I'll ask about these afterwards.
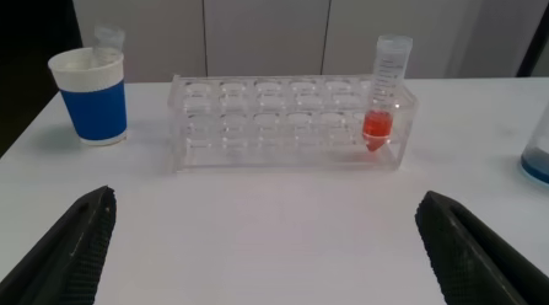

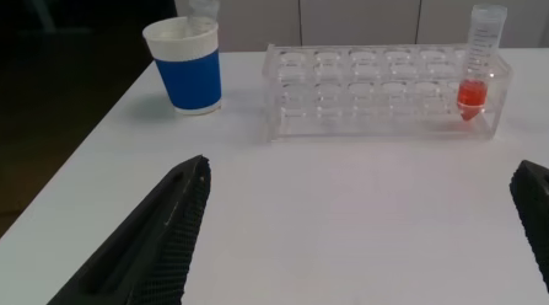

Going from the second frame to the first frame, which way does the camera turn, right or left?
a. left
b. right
b.
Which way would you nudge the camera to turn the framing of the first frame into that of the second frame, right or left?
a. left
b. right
a.
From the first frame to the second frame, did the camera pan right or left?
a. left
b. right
a.
